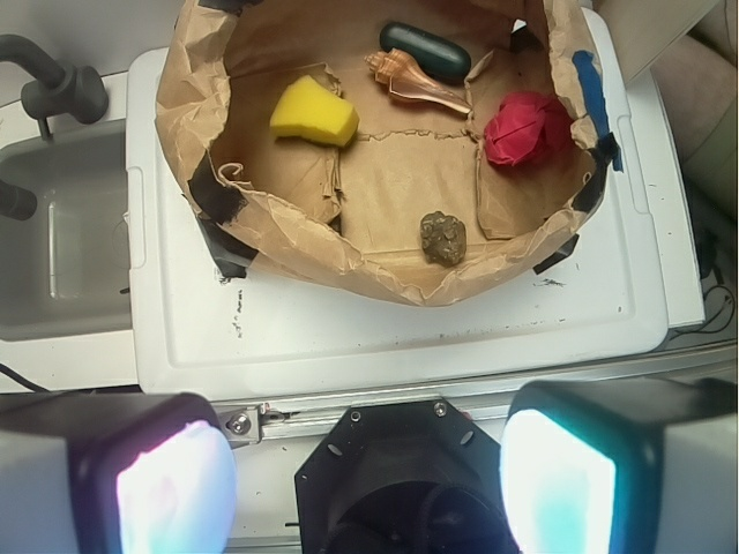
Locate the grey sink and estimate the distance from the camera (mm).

(64, 242), 379 mm

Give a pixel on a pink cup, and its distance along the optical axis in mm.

I can't find the pink cup in this picture.

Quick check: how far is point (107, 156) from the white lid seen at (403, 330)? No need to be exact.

320 mm

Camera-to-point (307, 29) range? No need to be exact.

286 mm

